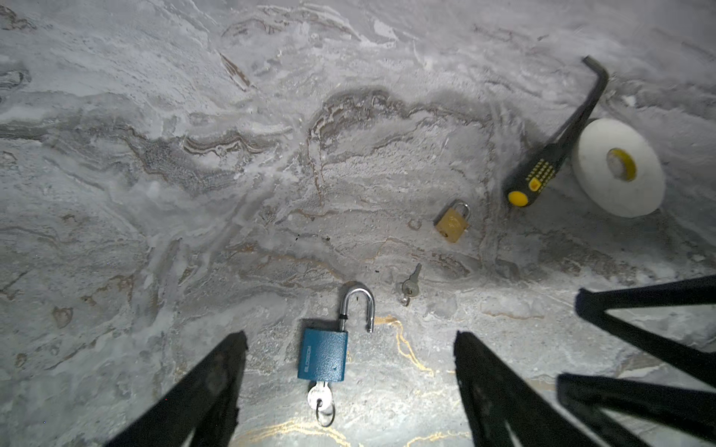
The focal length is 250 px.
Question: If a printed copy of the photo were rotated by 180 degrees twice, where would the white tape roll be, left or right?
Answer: right

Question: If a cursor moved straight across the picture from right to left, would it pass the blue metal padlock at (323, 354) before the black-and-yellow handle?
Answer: no

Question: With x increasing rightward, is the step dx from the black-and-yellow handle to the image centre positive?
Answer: no

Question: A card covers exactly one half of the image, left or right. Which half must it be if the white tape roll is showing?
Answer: left

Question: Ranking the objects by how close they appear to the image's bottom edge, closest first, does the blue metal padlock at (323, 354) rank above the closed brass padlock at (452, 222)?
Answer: yes

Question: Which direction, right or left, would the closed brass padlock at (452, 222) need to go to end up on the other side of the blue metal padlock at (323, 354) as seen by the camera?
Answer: left

